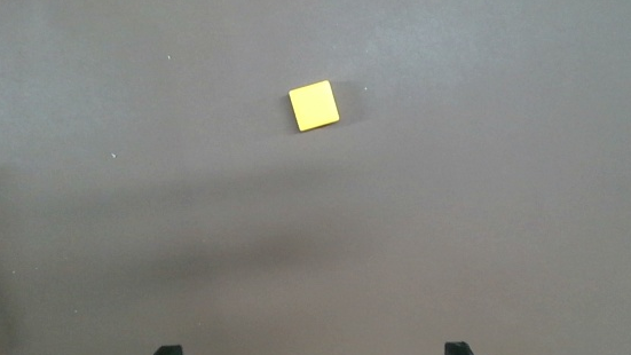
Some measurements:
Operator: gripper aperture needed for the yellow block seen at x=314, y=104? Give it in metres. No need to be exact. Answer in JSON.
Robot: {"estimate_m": 0.05}
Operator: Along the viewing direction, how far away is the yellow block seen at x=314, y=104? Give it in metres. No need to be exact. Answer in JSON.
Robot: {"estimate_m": 0.55}
